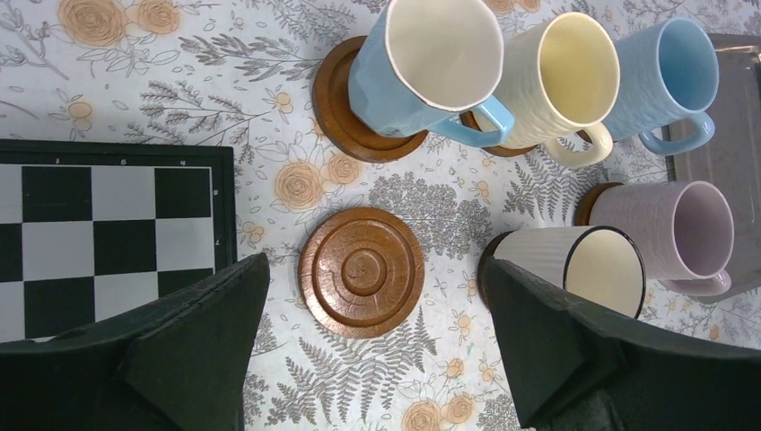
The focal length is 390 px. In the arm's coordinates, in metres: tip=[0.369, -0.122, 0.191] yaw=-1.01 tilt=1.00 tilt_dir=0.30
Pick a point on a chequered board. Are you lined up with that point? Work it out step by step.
Chequered board: pixel (115, 237)
Spot straight below the gripper: (300, 259)
Offset right in the picture ≈ -0.123 m
Offset up in the picture ≈ 0.015 m
Picture right, in the arm's axes = (cos(yaw), sin(yaw)) = (cos(-1.01), sin(-1.01)) = (0.532, -0.847)
Picture up, in the arm's axes = (-sin(yaw), cos(yaw)) = (0.847, 0.532)
Move = offset right × picture right + offset up × picture up = -0.123 × (0.532, -0.847) + 0.015 × (0.847, 0.532) = (-0.053, 0.112) m
Target = tip + move = (0.369, -0.122) + (-0.053, 0.112) = (0.316, -0.010) m
Length of the move = √((-0.053)² + 0.112²) = 0.124 m
Lined up (within 0.02 m)? 0.124 ≥ 0.02, so no
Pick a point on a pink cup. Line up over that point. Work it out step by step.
Pink cup: pixel (672, 215)
Spot straight below the gripper: (300, 259)
Offset right in the picture ≈ 0.310 m
Offset up in the picture ≈ 0.037 m
Picture right, in the arm's axes = (cos(yaw), sin(yaw)) = (cos(-1.01), sin(-1.01)) = (0.532, -0.847)
Picture up, in the arm's axes = (-sin(yaw), cos(yaw)) = (0.847, 0.532)
Move = offset right × picture right + offset up × picture up = 0.310 × (0.532, -0.847) + 0.037 × (0.847, 0.532) = (0.196, -0.243) m
Target = tip + move = (0.369, -0.122) + (0.196, -0.243) = (0.565, -0.365) m
Length of the move = √(0.196² + (-0.243)²) = 0.312 m
Lined up before the move (within 0.02 m)? 0.312 ≥ 0.02, so no
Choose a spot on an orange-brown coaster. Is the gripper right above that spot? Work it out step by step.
Orange-brown coaster: pixel (360, 264)
Spot straight below the gripper: (300, 259)
Offset right in the picture ≈ 0.051 m
Offset up in the picture ≈ -0.005 m
Picture right, in the arm's axes = (cos(yaw), sin(yaw)) = (cos(-1.01), sin(-1.01)) = (0.532, -0.847)
Picture up, in the arm's axes = (-sin(yaw), cos(yaw)) = (0.847, 0.532)
Move = offset right × picture right + offset up × picture up = 0.051 × (0.532, -0.847) + (-0.005) × (0.847, 0.532) = (0.023, -0.046) m
Target = tip + move = (0.369, -0.122) + (0.023, -0.046) = (0.392, -0.168) m
Length of the move = √(0.023² + (-0.046)²) = 0.051 m
Lined up (within 0.02 m)? 0.051 ≥ 0.02, so no
